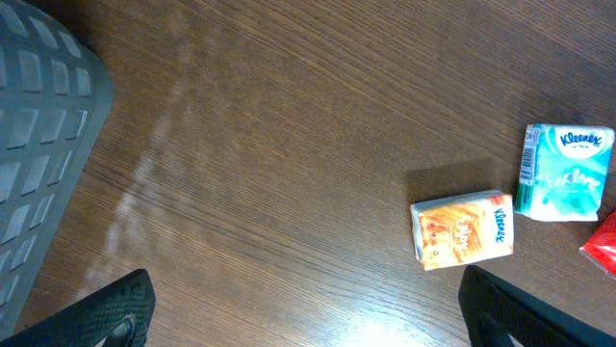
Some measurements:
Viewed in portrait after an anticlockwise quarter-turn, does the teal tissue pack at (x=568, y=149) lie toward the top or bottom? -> Top
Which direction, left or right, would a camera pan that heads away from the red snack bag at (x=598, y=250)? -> Left
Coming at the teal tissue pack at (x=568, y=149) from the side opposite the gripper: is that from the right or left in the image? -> Right
